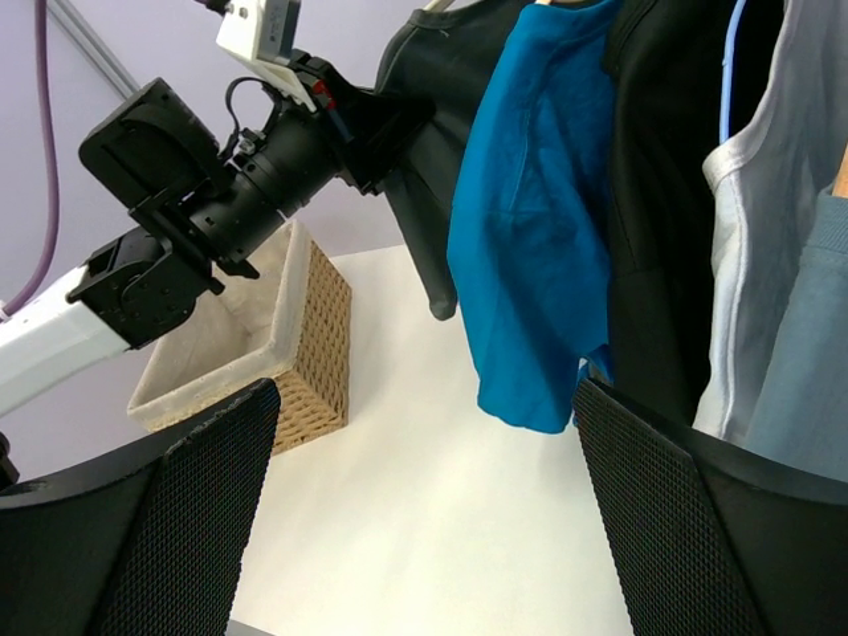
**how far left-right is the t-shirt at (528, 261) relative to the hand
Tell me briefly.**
Close to 7.4 cm right.

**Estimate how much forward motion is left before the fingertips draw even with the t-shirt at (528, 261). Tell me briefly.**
19.6 cm from the fingertips.

